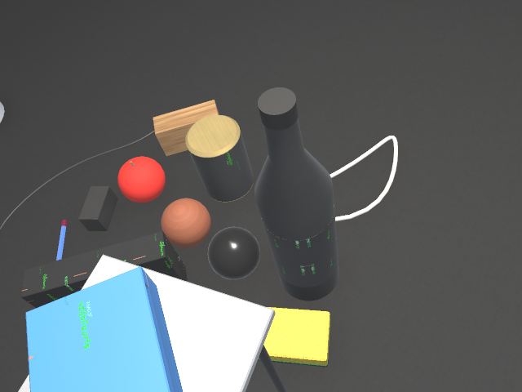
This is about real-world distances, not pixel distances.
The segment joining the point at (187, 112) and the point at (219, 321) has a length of 0.517 metres.
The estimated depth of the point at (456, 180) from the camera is 0.656 metres.
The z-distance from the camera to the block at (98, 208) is 0.690 metres.
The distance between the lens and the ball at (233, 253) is 0.577 metres.
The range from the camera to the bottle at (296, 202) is 0.432 metres.
